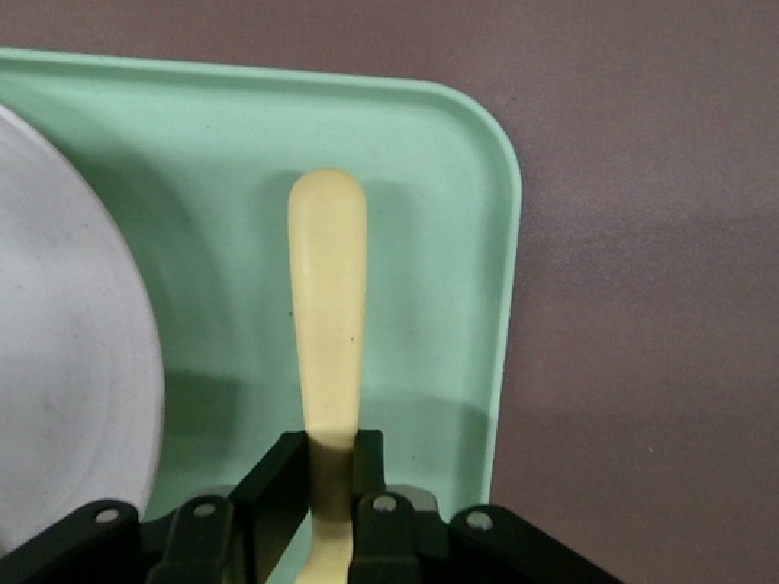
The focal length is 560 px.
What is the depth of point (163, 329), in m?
0.185
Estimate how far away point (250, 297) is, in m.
0.184
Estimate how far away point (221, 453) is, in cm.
18.9
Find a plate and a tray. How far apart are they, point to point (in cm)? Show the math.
Plate: at (29, 368), depth ≈ 18.5 cm
Tray: at (193, 151), depth ≈ 17.9 cm
Difference across the image ≈ 9.0 cm
Depth difference = 18.5 - 17.9 = 0.6 cm
Distance = √(difference across the image² + depth difference²) = √(9.0² + 0.6²) = 9.0 cm
